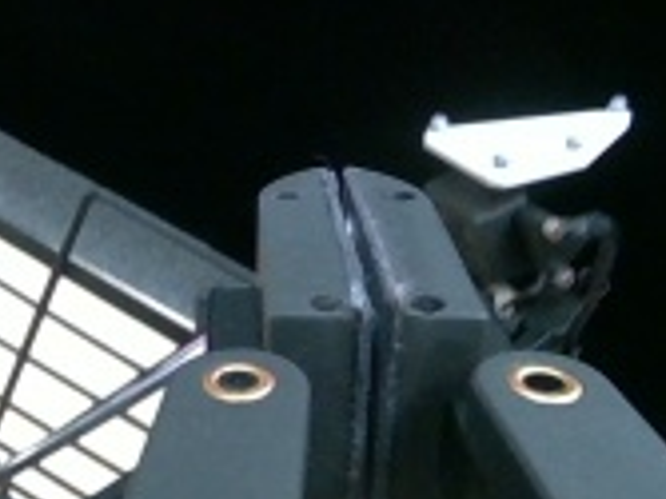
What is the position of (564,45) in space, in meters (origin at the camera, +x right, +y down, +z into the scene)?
(0.305, -0.272, 1.161)

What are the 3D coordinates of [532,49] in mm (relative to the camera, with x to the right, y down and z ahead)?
(266, -269, 1171)

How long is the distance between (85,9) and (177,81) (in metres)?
0.180

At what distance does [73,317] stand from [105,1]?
3.229ft

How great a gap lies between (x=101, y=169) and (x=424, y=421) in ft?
4.550

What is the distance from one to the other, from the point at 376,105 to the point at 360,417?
1.191 metres

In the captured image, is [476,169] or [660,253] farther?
[660,253]

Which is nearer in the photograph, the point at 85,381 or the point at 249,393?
the point at 249,393

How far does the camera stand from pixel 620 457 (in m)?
0.065

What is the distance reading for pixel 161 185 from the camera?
139.5 centimetres

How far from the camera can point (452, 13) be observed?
1.170m

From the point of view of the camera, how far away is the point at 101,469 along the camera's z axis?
1.085ft

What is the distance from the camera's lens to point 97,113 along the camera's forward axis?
135.9cm

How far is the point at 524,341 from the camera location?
28.6 cm

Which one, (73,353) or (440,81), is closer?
(73,353)

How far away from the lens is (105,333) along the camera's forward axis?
15.86 inches

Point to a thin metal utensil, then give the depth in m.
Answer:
(93,425), 0.208 m

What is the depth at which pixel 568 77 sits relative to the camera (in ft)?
3.869
